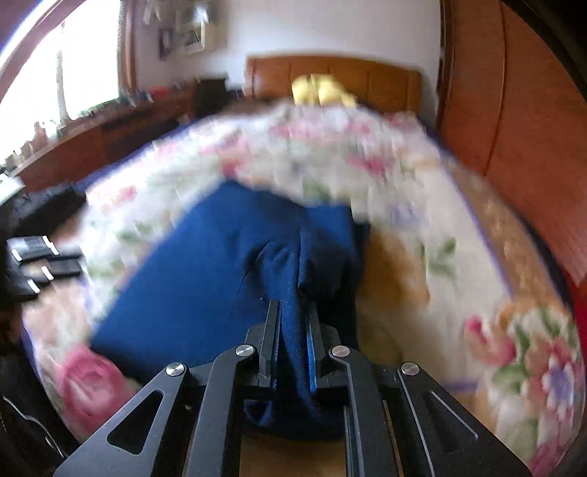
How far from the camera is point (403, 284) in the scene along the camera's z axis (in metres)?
0.284

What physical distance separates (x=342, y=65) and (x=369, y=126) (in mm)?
917

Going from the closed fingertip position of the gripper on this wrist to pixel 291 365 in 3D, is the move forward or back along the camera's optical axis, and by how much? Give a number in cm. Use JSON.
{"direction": "back", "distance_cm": 3.8}

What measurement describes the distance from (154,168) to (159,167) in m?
0.029

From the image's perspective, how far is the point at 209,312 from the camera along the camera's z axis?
0.459 ft

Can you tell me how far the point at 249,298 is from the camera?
0.139 m

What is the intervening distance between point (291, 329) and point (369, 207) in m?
0.390

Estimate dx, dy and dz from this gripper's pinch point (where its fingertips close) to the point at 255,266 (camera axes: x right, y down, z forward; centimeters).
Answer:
(-2.7, -2.5, 1.9)

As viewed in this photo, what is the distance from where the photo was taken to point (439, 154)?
59.8 cm

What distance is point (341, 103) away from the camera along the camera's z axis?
1.384m

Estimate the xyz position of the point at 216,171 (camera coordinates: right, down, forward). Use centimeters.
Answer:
(-21.2, -20.7, 56.3)

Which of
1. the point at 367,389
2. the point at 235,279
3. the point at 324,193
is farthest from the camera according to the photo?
the point at 324,193

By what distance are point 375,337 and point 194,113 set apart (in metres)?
1.654

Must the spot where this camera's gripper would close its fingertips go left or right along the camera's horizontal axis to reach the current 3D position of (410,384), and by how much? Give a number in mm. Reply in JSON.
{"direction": "right", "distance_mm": 37}

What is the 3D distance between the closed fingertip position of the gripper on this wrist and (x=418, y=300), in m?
0.211

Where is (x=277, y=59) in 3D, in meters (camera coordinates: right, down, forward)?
(-0.146, -1.629, 1.445)

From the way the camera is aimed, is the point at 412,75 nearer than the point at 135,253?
No

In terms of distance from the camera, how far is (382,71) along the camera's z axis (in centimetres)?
132.7

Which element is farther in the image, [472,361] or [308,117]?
[308,117]

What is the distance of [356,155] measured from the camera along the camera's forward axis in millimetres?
667

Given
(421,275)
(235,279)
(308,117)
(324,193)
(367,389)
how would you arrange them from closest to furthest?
(367,389) → (235,279) → (421,275) → (324,193) → (308,117)

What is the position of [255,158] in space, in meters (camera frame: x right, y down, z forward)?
(-0.116, -0.263, 0.621)

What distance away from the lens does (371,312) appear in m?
0.252

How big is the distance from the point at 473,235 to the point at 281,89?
188.5 cm

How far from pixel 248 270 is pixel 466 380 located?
26.4 cm

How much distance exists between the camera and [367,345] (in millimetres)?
218

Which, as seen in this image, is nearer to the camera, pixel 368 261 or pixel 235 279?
pixel 235 279
